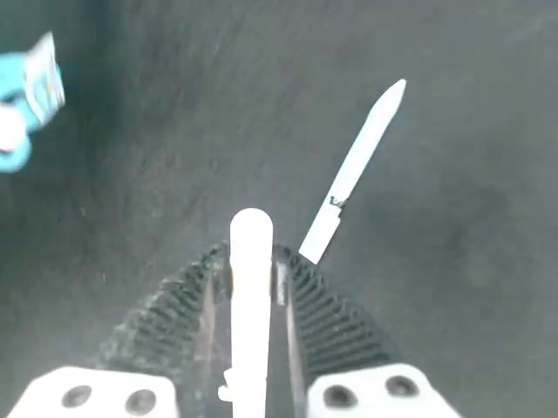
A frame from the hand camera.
Guess how far the spot at pixel (526, 200) is from the lens. No need to be exact. 26 cm
Guess how far the spot at pixel (453, 243) is from the lens. No need to be exact. 26 cm
Guess how far the spot at pixel (166, 196) is from the lens. No need to be exact. 23 cm
Guess how far the spot at pixel (369, 110) is from the lens. No need to be exact. 24 cm
Guess how far the spot at pixel (350, 15) is from the lens. No need to be exact. 23 cm
Guess how far the spot at pixel (464, 372) is from the lens. No need to be exact. 27 cm
Quick sanity check: the spot at pixel (512, 38) more than 10 cm out from the camera? Return a boolean. true
